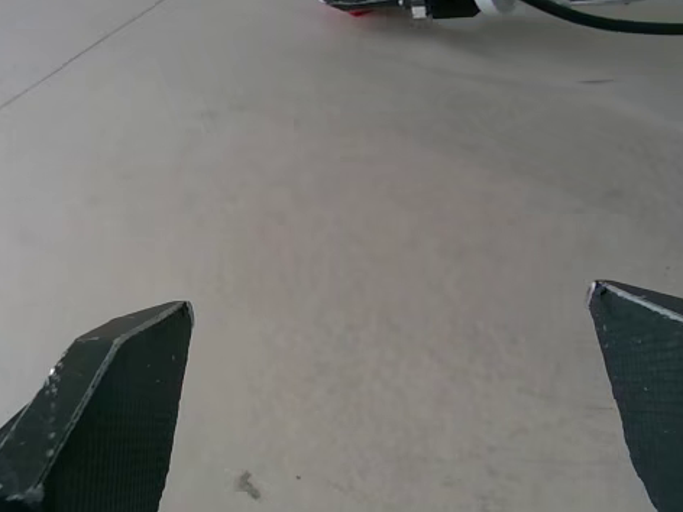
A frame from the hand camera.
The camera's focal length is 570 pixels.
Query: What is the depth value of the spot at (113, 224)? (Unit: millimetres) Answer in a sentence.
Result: The spot at (113, 224) has a depth from the camera of 247 millimetres.
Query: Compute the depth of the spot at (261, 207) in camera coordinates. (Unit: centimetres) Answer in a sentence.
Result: The camera sees the spot at (261, 207) at a depth of 24.9 centimetres.
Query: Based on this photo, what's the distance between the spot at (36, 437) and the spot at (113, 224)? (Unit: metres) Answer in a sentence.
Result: The estimated distance from the spot at (113, 224) to the spot at (36, 437) is 0.201 metres.
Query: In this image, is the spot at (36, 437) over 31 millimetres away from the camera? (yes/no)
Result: Yes.
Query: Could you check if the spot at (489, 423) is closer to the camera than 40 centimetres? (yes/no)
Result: Yes.
